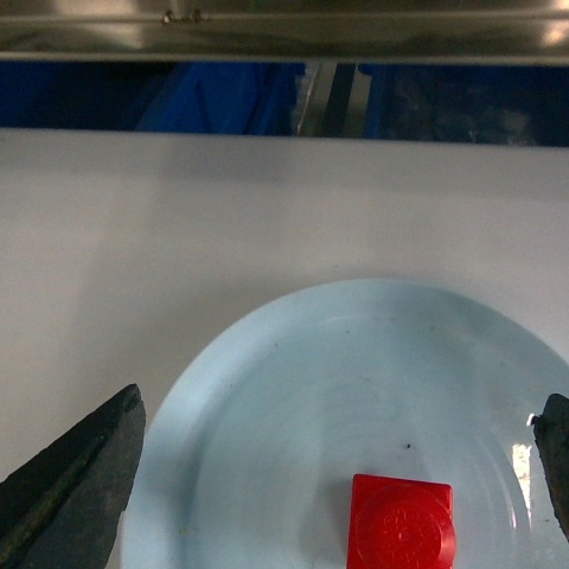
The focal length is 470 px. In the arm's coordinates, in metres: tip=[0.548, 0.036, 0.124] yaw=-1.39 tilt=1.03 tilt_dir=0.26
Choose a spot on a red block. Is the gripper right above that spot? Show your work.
Red block: at (401, 518)
Where the gripper would land: (352, 466)
Gap right in the image ≈ 0.016 m
Gap up in the image ≈ -0.019 m
Image right, in the arm's axes = (cos(yaw), sin(yaw)) = (cos(-1.39), sin(-1.39)) = (0.180, -0.984)
Image up, in the arm's axes = (-sin(yaw), cos(yaw)) = (0.984, 0.180)
Move = gap right × image right + gap up × image up = 0.016 × (0.180, -0.984) + (-0.019) × (0.984, 0.180) = (-0.016, -0.019) m
Target = tip + move = (0.548, 0.036) + (-0.016, -0.019) = (0.532, 0.017) m
Distance to move = √((-0.016)² + (-0.019)²) = 0.025 m
Lined up (within 0.02 m)? 0.025 ≥ 0.02, so no
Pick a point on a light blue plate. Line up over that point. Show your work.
Light blue plate: at (390, 378)
Where the gripper would land: (352, 466)
Gap right in the image ≈ 0.018 m
Gap up in the image ≈ 0.035 m
Image right, in the arm's axes = (cos(yaw), sin(yaw)) = (cos(-1.39), sin(-1.39)) = (0.180, -0.984)
Image up, in the arm's axes = (-sin(yaw), cos(yaw)) = (0.984, 0.180)
Move = gap right × image right + gap up × image up = 0.018 × (0.180, -0.984) + 0.035 × (0.984, 0.180) = (0.038, -0.011) m
Target = tip + move = (0.548, 0.036) + (0.038, -0.011) = (0.586, 0.025) m
Distance to move = √(0.038² + (-0.011)²) = 0.040 m
Lined up to begin with (within 0.02 m)? 0.040 ≥ 0.02, so no
